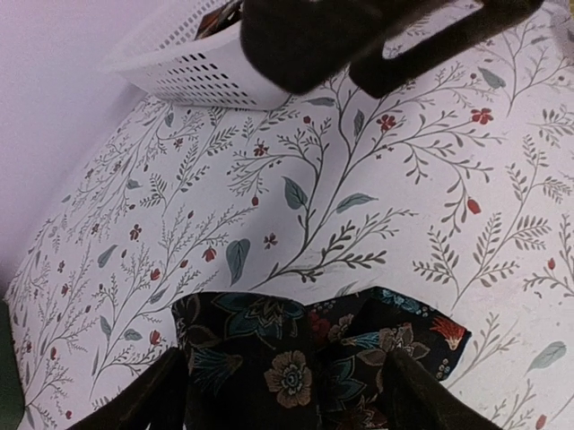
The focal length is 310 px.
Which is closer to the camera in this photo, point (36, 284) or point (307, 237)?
point (307, 237)

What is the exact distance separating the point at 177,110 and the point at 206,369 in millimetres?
339

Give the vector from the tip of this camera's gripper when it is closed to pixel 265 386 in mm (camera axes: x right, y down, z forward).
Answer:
(-7, 7, -3)

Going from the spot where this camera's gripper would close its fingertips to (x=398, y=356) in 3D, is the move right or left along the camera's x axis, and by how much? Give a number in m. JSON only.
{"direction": "right", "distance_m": 0.035}

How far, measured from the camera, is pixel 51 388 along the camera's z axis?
8.55 inches

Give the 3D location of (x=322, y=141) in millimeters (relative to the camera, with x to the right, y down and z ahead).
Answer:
(30, -53, 233)

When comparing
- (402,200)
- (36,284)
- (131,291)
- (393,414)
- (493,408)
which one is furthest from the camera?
(36,284)

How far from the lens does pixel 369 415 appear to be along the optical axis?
11.8 centimetres

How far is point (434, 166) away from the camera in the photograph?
7.30 inches

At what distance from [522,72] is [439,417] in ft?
0.902

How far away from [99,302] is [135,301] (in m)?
0.056

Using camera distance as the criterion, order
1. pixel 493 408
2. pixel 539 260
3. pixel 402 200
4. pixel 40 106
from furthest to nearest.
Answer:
pixel 40 106 > pixel 402 200 > pixel 539 260 > pixel 493 408

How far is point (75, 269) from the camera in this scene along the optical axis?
28.6 centimetres

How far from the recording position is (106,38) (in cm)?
36.9

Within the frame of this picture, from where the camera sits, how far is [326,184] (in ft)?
0.696

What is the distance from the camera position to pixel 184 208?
0.843ft

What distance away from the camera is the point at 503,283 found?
0.441 feet

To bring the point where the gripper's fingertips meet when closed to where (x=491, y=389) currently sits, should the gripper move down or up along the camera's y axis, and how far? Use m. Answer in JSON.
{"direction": "down", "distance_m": 0.038}

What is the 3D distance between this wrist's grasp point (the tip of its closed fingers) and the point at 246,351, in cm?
1.4

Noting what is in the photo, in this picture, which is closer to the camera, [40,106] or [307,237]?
[307,237]

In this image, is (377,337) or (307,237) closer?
(377,337)

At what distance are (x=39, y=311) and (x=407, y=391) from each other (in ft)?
1.345

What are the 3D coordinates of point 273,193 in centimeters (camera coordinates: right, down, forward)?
(-0.8, -1.3, 22.7)

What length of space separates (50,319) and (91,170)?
21.7cm

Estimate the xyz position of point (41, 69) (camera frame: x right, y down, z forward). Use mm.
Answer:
(-355, -207, 317)

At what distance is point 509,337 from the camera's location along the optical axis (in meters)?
0.120

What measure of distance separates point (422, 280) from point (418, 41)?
0.744 ft
